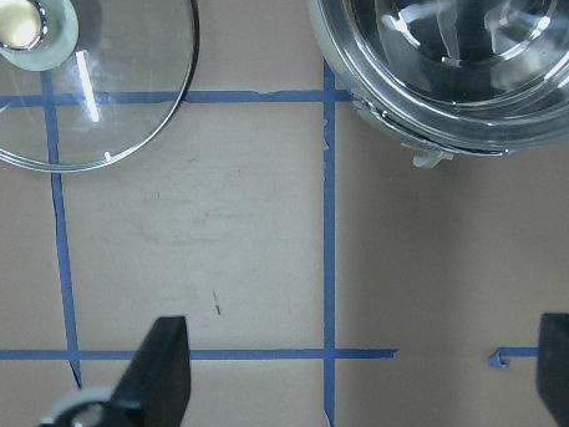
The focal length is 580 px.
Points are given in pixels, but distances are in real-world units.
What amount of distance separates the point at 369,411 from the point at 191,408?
0.17 metres

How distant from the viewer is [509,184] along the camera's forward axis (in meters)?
0.50

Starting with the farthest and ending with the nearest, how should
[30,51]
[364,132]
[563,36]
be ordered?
[364,132], [30,51], [563,36]

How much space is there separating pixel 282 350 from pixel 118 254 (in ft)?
0.56

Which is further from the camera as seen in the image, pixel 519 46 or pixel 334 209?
pixel 334 209

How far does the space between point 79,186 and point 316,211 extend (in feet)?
0.69

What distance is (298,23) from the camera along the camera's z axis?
47.6 centimetres

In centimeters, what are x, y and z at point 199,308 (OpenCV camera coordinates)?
(-7.7, 8.6, 54.1)

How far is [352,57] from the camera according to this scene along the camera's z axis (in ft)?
1.16

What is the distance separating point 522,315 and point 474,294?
0.05 m

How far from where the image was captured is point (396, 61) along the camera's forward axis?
16.82 inches

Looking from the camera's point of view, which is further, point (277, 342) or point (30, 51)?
point (277, 342)

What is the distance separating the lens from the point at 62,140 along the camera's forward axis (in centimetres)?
51.2

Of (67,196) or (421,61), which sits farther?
(67,196)

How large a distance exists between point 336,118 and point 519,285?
0.734ft

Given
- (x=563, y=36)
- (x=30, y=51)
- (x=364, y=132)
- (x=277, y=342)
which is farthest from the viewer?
(x=277, y=342)

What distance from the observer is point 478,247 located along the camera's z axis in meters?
0.51

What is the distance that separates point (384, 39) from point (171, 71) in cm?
18.2

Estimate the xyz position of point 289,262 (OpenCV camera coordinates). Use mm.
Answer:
(5, 43, 525)

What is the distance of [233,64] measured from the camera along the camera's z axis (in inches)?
19.19

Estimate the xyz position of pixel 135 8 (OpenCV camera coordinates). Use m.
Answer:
(-0.123, -0.170, 0.481)

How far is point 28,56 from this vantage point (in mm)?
450

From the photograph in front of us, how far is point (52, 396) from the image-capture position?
1.874ft
